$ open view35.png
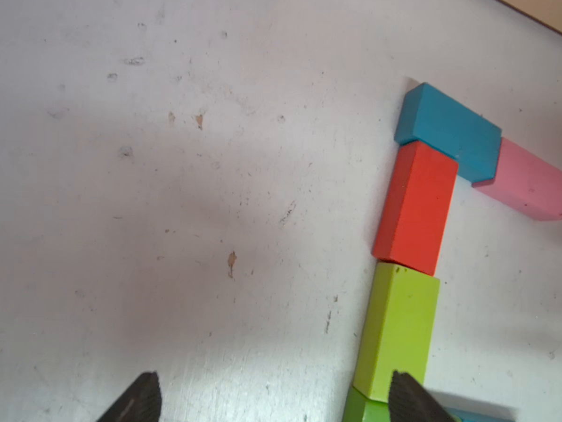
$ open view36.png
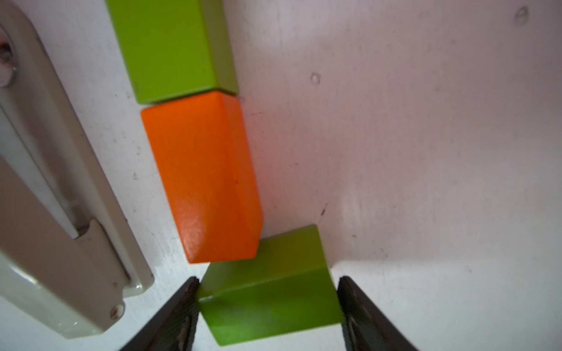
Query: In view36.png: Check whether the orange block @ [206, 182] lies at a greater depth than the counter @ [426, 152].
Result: No
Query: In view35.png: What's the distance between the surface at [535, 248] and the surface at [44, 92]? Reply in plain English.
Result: Measured in 3D, the distance from the surface at [535, 248] to the surface at [44, 92] is 277 mm.
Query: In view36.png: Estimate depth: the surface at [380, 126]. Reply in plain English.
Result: As far as I can tell, the surface at [380, 126] is 90 mm from the camera.
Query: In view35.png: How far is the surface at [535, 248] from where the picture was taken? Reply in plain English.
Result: The picture puts the surface at [535, 248] at a depth of 207 mm.
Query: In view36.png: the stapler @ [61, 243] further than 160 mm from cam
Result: No
